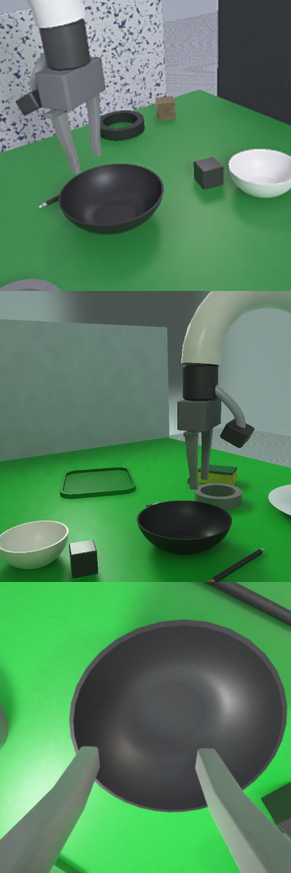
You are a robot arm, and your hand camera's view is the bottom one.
The distance from the camera to the pen at 254,600 is 14.2 centimetres.
Between the point at 282,822 and the point at 230,687, the one more in the foreground is the point at 230,687.
The distance of the point at 121,669 from the bowl at 178,711 is about 6.4 centimetres.
